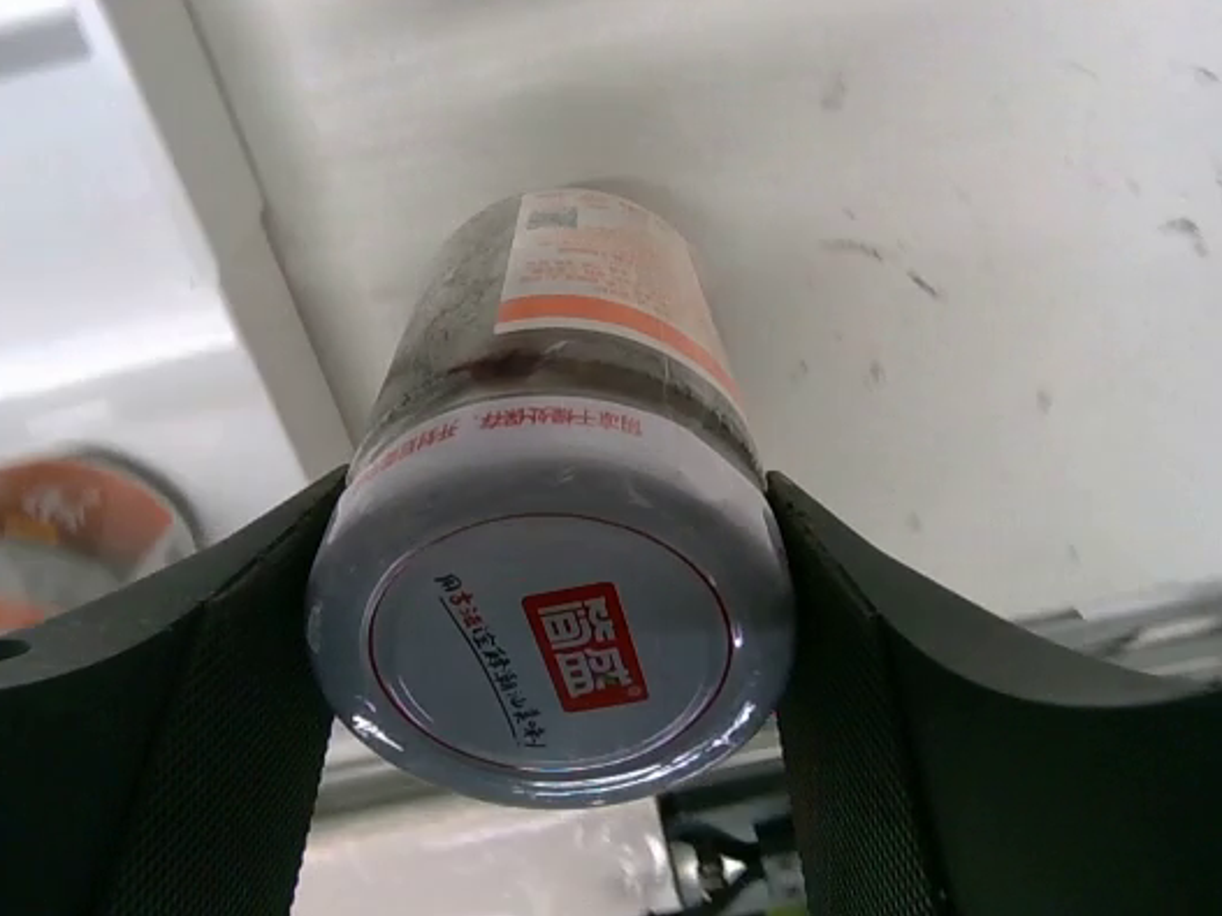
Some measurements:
- Give me the width of the red label at pixel (x=578, y=622), please. [centimetres]
- Maybe 1.1 cm.
- What distance separates the red label at pixel (x=578, y=622) from the camera? [centimetres]
- It's roughly 10.8 cm from the lens.
